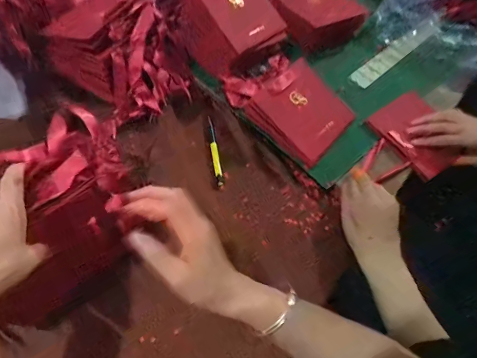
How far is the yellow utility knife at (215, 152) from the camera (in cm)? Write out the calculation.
Edge pixels: (207, 116), (221, 187)
Physical size across the line of sight: about 11.7 cm
Size in pixels = sqrt((221 - 207)^2 + (187 - 116)^2) = 72 px
Focal length: about 320 px
Distance = focal length * physical size / size in pixels = 320 * 11.7 / 72 = 52.0 cm
